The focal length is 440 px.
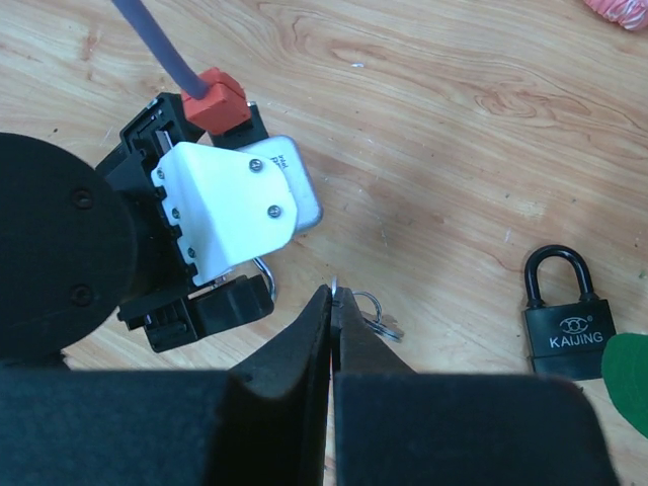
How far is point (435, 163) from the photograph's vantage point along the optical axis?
327mm

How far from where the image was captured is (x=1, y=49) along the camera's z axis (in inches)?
17.90

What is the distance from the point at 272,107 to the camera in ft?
1.210

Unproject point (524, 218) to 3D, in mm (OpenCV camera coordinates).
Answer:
(145, -18, 305)

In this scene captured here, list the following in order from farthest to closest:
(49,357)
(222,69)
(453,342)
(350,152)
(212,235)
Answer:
(222,69) > (350,152) > (453,342) > (212,235) > (49,357)

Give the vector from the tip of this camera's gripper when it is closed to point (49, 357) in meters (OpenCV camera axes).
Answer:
(-0.074, 0.011, -0.034)

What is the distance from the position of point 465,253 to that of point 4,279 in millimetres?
272

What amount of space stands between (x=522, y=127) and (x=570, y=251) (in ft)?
0.325

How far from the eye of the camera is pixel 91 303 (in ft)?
0.404

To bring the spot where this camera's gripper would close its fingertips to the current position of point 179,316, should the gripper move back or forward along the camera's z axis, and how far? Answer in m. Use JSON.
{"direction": "forward", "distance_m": 0.105}

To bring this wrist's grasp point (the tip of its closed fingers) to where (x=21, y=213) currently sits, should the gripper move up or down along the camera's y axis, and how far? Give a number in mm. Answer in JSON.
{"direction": "up", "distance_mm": 26}

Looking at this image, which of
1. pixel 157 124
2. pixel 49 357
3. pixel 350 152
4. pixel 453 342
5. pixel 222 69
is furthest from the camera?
pixel 222 69

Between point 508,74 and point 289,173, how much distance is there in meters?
0.233

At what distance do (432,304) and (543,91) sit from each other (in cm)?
17.9

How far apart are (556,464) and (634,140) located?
0.346 metres

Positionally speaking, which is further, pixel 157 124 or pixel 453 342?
pixel 453 342

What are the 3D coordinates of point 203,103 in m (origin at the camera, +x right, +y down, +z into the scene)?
(-0.043, -0.050, 0.160)

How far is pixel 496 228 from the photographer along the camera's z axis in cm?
30.9

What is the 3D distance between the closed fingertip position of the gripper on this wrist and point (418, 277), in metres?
0.182

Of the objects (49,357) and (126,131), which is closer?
(49,357)

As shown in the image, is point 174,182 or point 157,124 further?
point 157,124

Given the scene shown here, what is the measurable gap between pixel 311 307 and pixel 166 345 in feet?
0.584

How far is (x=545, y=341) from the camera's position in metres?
0.269

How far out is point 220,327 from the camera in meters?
0.242

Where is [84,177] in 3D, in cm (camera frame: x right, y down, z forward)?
(-6.7, -1.9, 12.7)

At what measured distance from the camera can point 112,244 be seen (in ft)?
0.428

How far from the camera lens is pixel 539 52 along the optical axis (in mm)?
318
